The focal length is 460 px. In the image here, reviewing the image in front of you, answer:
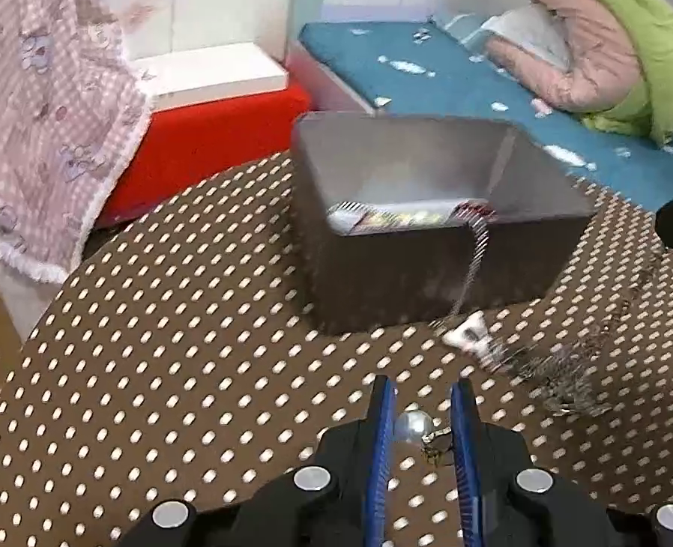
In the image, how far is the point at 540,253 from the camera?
219 millimetres

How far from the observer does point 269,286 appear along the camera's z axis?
240 millimetres

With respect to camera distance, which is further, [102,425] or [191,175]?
[191,175]

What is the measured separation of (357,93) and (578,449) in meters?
1.062

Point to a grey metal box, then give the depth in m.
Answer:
(437,237), 0.188 m

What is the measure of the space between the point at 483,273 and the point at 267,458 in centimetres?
13.3

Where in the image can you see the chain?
(542, 372)

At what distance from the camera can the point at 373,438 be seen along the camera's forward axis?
94 millimetres

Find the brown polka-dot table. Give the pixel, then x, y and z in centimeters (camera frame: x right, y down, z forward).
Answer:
(182, 394), at (-7.0, 5.3, 19.2)

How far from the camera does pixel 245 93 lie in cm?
114.0

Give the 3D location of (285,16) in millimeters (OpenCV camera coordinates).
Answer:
(-197, -822, 1320)

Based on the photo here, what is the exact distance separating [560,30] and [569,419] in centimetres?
137.0

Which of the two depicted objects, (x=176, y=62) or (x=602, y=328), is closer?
(x=602, y=328)

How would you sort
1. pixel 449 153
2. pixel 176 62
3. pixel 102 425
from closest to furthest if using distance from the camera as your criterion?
pixel 102 425 → pixel 449 153 → pixel 176 62

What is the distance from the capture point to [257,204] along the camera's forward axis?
0.285 meters

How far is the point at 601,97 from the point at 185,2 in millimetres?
1246

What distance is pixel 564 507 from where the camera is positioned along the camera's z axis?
0.064 metres

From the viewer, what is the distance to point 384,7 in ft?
4.669

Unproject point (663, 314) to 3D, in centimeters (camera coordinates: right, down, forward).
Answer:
(22.2, 2.9, 25.6)

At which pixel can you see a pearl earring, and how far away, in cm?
(414, 428), 12.1 cm

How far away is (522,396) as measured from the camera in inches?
8.16
